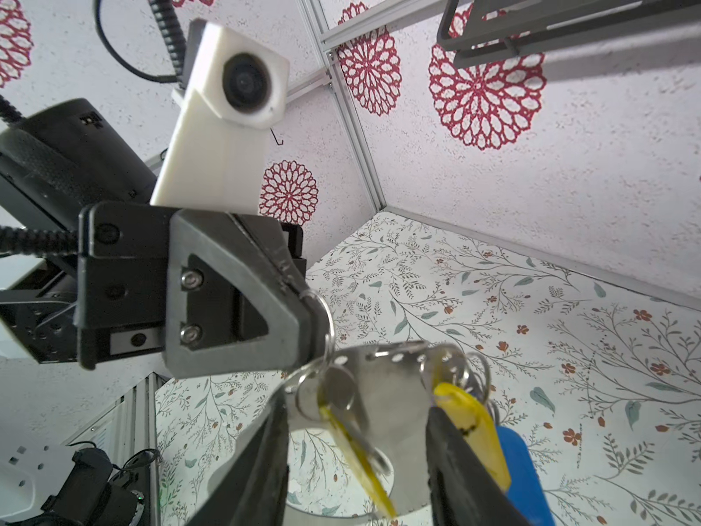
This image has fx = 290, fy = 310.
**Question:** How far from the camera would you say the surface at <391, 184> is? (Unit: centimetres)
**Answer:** 83.1 cm

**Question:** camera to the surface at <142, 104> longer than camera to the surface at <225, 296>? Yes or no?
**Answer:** Yes

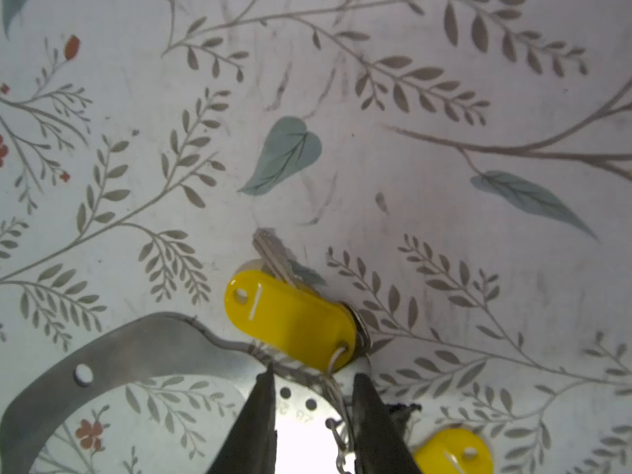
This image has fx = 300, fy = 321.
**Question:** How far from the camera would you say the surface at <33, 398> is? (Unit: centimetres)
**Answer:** 12.7 cm

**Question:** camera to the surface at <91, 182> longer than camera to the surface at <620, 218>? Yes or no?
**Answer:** Yes

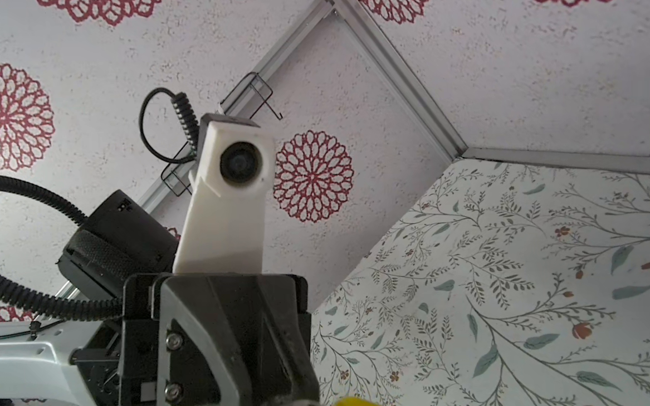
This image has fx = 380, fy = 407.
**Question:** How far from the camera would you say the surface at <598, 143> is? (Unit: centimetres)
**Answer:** 53.5 cm

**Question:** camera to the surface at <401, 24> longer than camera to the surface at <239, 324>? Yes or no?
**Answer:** Yes

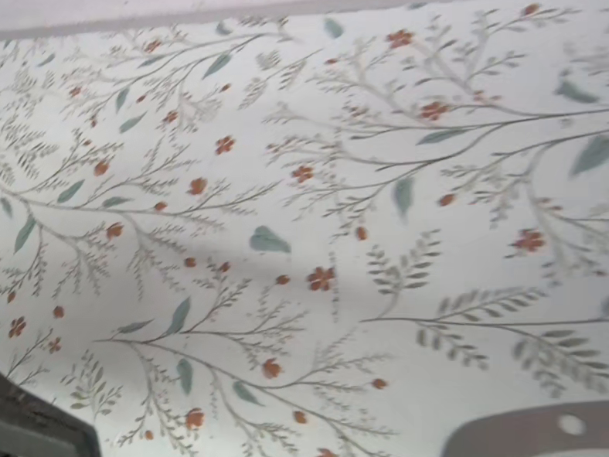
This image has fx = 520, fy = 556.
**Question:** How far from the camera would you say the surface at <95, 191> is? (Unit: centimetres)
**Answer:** 42.0 cm

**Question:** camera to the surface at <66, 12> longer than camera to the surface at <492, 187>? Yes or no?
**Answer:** Yes

